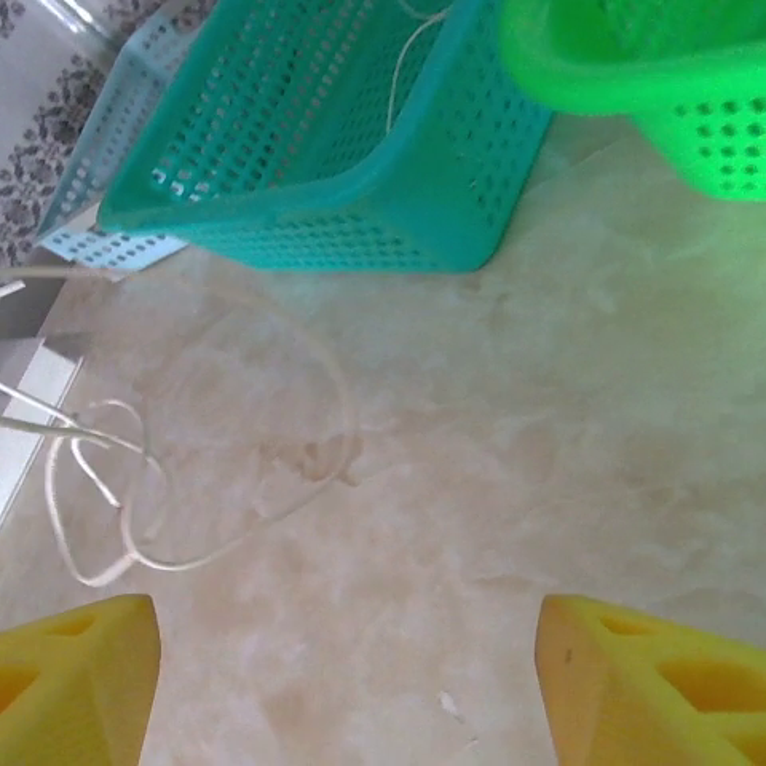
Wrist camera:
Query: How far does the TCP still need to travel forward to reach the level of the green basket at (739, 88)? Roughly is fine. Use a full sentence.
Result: Ignoring sideways offset, the green basket at (739, 88) is ahead of the fingertips along the tool axis by 0.09 meters.
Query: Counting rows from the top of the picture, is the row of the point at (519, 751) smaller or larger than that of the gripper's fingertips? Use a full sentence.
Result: The row number is larger for the point at (519, 751).
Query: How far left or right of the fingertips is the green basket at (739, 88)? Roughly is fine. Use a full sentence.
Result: The TCP must translate sideways to align with the green basket at (739, 88), by 0.09 meters right.
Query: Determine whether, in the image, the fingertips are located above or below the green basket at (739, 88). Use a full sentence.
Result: In the image, the fingertips are below the green basket at (739, 88).
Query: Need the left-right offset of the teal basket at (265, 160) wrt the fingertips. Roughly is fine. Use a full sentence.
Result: To be in line with the teal basket at (265, 160), the fingertips should slide 0.05 meters left.
